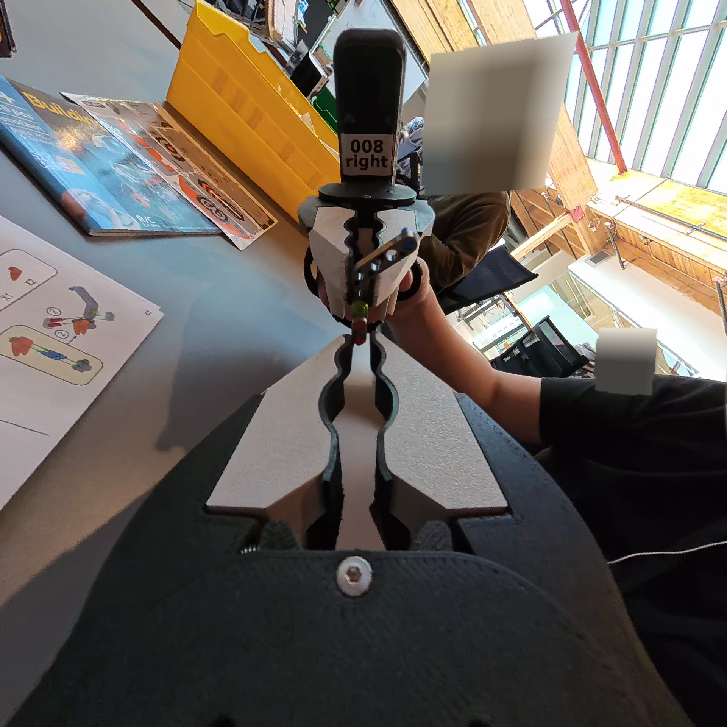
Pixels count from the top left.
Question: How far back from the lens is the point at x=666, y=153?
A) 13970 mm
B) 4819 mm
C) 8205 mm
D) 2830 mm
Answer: B

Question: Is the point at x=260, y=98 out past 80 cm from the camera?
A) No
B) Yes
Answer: A

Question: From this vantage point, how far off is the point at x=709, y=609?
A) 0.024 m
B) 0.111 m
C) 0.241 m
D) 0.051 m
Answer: C

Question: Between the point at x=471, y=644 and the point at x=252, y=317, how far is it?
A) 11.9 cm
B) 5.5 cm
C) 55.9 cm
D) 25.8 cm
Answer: D

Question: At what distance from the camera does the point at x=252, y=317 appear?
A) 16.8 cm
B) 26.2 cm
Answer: B

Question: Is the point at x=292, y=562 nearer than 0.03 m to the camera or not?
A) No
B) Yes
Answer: A

